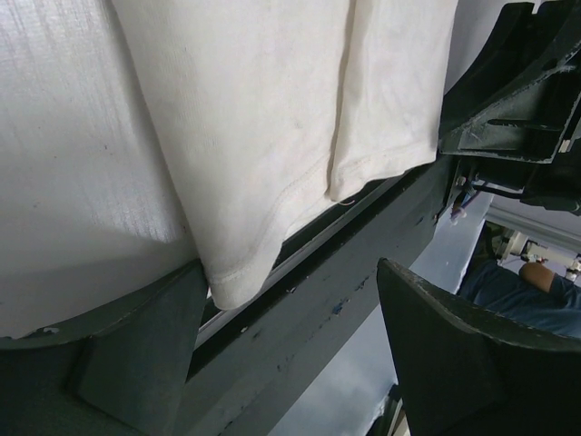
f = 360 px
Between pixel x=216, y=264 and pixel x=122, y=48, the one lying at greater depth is pixel x=216, y=264.
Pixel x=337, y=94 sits 0.15 m from the camera.
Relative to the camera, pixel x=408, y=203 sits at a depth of 0.27 m.
